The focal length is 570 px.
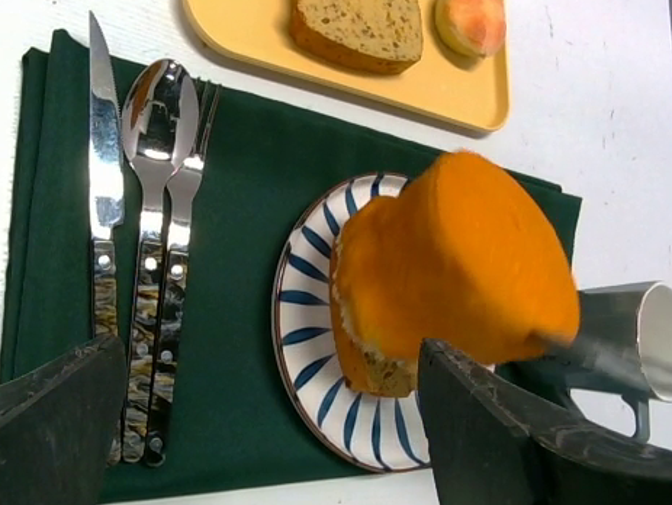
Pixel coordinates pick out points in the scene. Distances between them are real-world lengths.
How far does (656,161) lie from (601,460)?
0.75 meters

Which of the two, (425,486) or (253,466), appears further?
(425,486)

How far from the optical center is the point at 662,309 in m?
0.42

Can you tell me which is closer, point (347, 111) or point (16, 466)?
point (16, 466)

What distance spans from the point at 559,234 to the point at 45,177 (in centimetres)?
42.2

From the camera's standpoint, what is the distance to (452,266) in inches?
10.50

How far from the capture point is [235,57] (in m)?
0.36

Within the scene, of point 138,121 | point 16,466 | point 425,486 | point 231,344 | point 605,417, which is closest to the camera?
point 16,466

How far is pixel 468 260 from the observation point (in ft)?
0.87

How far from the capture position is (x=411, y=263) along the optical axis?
0.923 ft

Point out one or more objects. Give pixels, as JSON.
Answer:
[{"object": "paler slice", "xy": [366, 354]}]

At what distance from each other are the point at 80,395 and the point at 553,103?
580mm

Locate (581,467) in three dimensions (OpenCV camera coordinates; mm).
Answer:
(29, 25, 68)

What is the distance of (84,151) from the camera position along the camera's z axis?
0.938ft

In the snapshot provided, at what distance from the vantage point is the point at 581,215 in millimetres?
597

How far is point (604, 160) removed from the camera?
641 millimetres

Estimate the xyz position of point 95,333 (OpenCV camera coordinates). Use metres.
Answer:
(-0.121, 0.040, 0.276)
